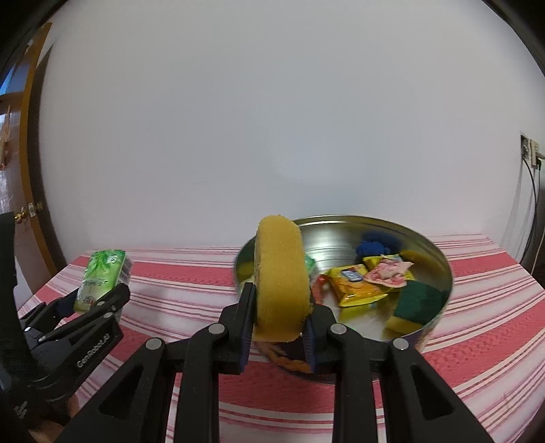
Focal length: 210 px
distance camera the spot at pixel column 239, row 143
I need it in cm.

Close to 32.5 cm.

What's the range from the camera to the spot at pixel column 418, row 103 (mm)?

It's roughly 262 mm from the lens.

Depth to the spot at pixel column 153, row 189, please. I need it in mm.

About 365 mm.

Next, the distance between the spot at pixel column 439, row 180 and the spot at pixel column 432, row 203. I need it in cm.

Close to 5.2 cm.

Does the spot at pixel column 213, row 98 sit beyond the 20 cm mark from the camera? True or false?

True.

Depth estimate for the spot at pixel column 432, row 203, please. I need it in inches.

13.3 in.

